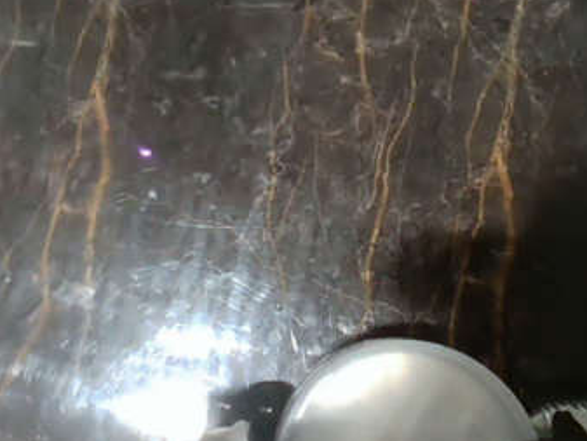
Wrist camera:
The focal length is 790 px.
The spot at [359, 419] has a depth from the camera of 20.9 centimeters.
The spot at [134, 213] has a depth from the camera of 28.3 centimeters.
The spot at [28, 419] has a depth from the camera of 27.3 centimeters.
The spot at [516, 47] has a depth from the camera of 29.3 centimeters.
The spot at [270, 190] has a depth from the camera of 28.4 centimeters.
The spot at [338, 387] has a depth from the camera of 21.0 centimeters.
